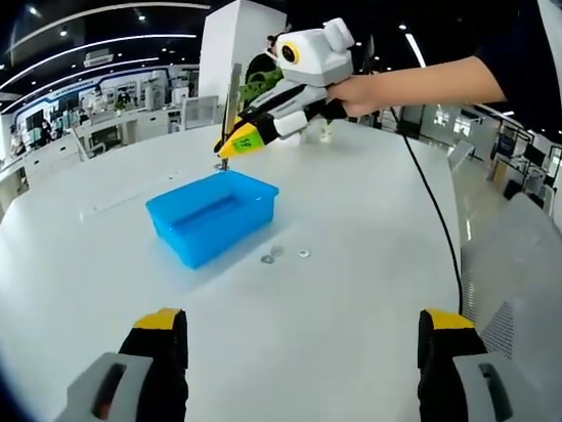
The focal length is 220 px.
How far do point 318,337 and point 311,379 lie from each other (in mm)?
44

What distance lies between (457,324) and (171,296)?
0.247m

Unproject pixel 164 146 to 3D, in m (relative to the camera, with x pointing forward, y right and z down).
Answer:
(0.721, -0.453, -0.245)

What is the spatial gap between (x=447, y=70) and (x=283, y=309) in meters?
0.344

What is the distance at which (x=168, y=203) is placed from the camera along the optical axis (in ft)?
0.971

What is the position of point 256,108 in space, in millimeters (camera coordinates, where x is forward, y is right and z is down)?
(232, -31, -120)

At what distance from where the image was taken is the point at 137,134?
6.664ft

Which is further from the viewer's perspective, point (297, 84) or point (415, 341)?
point (297, 84)

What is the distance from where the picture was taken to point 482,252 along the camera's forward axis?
23.7 cm

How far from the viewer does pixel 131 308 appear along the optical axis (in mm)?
176

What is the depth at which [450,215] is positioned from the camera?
387mm

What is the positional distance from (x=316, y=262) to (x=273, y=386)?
0.161 meters

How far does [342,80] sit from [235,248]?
24.7 cm

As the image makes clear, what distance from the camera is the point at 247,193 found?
1.179 ft

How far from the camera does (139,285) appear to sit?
0.206 m

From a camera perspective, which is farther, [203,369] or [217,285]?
[217,285]

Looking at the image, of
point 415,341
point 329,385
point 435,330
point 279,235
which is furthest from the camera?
point 279,235

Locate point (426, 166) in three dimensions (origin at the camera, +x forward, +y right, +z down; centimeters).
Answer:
(73.9, 59.9, -19.1)

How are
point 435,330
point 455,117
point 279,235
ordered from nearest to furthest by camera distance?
point 435,330 < point 279,235 < point 455,117

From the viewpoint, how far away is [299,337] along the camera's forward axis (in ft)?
0.573

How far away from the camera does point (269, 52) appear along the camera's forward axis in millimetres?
1359

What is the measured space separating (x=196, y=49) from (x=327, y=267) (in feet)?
19.301

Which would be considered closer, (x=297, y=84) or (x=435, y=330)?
(x=435, y=330)
